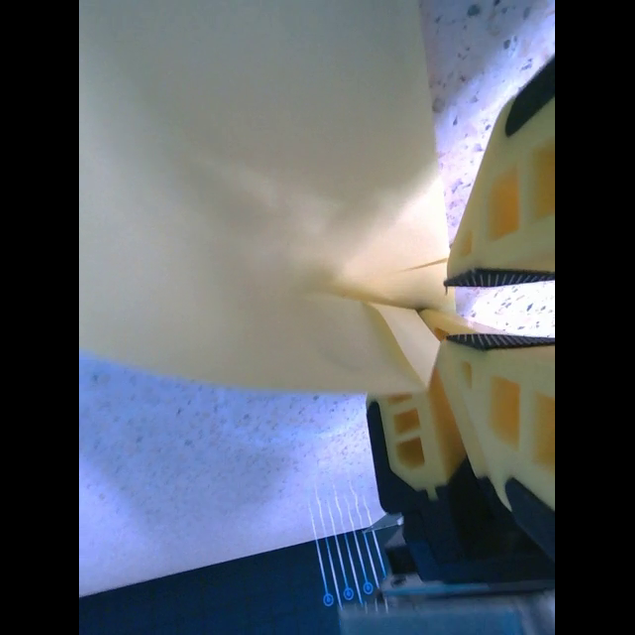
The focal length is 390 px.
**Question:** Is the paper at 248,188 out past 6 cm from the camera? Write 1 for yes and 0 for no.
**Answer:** 1

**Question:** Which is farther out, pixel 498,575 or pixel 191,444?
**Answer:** pixel 191,444

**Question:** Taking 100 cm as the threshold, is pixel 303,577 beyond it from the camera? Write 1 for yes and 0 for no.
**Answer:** 0

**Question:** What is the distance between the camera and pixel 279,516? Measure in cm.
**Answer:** 43.0 cm

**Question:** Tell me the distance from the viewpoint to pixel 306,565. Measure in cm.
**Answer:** 67.5 cm

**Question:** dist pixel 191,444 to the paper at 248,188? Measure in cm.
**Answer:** 16.3 cm

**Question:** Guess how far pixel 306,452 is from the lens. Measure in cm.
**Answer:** 27.1 cm

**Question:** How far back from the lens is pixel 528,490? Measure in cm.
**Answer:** 5.7 cm

